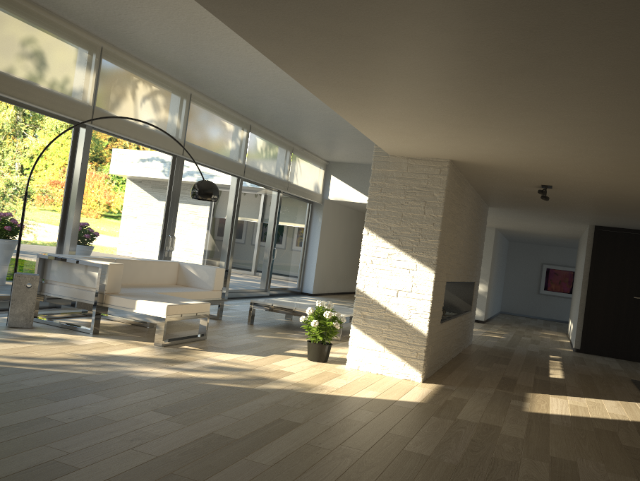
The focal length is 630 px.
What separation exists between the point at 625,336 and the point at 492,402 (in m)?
5.44

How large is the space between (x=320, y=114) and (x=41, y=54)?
4259 millimetres

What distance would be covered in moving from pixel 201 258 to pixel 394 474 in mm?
7037

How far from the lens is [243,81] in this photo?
801 cm

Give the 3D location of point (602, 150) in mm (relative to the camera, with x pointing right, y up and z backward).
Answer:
(1949, 620, -4369)

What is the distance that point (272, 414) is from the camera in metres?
3.78

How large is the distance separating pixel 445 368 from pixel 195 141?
4842 mm

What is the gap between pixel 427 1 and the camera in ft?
7.41

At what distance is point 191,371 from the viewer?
4643mm

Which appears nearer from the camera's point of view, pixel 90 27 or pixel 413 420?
pixel 413 420

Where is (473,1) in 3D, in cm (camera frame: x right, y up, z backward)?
(54, 84, -222)

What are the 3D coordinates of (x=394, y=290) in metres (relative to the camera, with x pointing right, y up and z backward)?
(0.66, -0.44, -5.56)

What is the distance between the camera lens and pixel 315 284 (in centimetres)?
1418

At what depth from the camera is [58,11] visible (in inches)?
244

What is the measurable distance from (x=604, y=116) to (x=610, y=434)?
231 centimetres

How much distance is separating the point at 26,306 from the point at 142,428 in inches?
113

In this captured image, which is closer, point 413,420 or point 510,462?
point 510,462

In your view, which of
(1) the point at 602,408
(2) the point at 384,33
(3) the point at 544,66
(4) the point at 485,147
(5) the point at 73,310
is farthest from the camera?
(5) the point at 73,310

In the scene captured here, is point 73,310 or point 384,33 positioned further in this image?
point 73,310

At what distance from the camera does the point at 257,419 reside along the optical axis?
3614 millimetres

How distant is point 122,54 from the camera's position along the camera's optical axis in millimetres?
7260

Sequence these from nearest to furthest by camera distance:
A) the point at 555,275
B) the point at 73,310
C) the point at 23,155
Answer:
the point at 23,155, the point at 73,310, the point at 555,275

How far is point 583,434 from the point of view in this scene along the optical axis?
4365 millimetres
